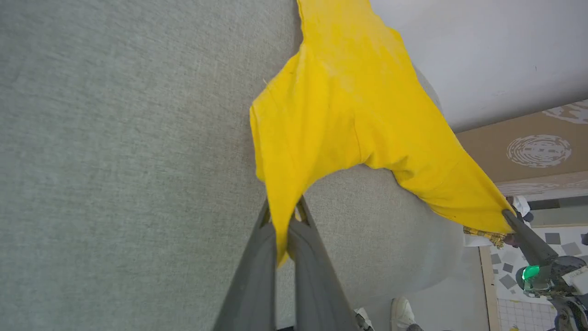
[request] Please tell me the depth of the point at (367, 170) as seen from the camera. Measure in cm. A rough figure will do.
[reply] 27 centimeters.
[request] Of the point at (175, 78) and the point at (94, 164), which sits deeper in the scene?
[reply] The point at (175, 78), I'd say.
[request] Compute the depth of the point at (161, 172) in camera coordinates. Measure in cm. A rough figure will do.
[reply] Somewhere near 13 centimeters.
[request] distance from camera to the point at (36, 183) in cm? A rough figure will do.
[reply] About 10 centimeters.
[request] Judge whether the point at (252, 181) lies more than 10 centimeters away from the camera. Reply YES or NO.
[reply] YES
